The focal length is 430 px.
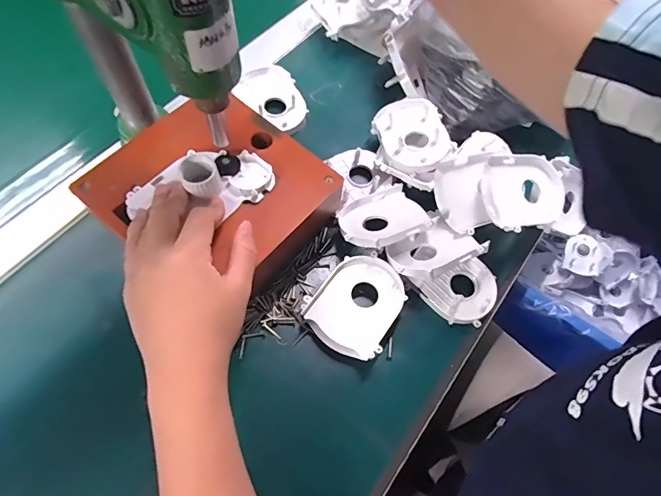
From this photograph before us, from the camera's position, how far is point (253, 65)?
0.54m

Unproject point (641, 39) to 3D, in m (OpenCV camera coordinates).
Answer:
(0.137, -0.092, 0.181)

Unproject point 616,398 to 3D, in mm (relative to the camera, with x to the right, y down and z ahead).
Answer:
(136, 71, 195)

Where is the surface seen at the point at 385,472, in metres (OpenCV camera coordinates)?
(0.045, 0.180, 0.340)

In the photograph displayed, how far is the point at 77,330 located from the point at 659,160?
409 mm

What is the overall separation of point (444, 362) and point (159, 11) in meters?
0.32

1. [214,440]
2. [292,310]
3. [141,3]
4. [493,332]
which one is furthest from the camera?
[493,332]

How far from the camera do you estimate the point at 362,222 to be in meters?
0.40

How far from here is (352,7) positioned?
1.654ft

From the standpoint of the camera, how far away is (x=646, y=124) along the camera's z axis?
18.7 cm

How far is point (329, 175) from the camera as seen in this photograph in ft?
1.17

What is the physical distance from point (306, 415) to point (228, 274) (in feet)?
0.47

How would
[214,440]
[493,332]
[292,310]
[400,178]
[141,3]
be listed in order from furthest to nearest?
[493,332]
[400,178]
[292,310]
[214,440]
[141,3]

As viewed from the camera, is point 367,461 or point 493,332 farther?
point 493,332

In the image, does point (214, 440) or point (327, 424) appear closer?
point (214, 440)

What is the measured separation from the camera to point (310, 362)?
0.36 m

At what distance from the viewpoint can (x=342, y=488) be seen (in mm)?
331

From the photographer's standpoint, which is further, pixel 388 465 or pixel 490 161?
pixel 490 161

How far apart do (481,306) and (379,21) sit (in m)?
0.35

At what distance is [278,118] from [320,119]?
50 millimetres

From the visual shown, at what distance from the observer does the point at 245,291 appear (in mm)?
291

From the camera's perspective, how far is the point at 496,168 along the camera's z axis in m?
0.38

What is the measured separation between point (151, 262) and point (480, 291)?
0.897 feet
